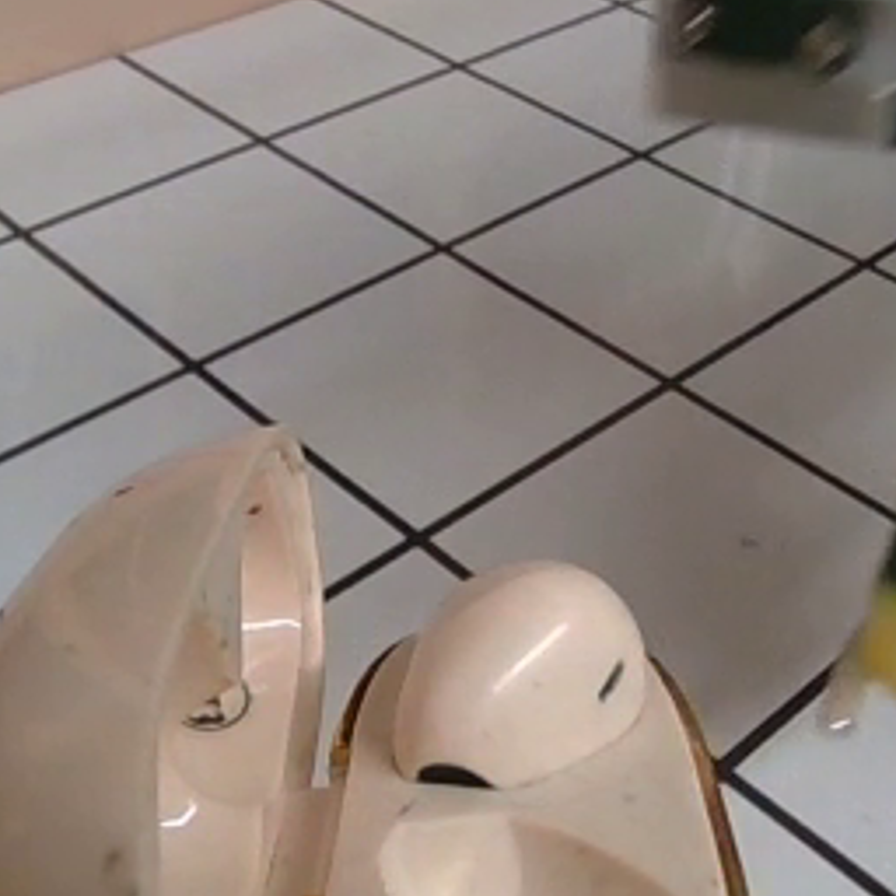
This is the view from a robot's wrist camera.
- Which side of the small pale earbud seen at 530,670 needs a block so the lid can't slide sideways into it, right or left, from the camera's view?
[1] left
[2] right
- 1
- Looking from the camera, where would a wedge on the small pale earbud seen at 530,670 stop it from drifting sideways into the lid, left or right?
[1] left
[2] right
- 1
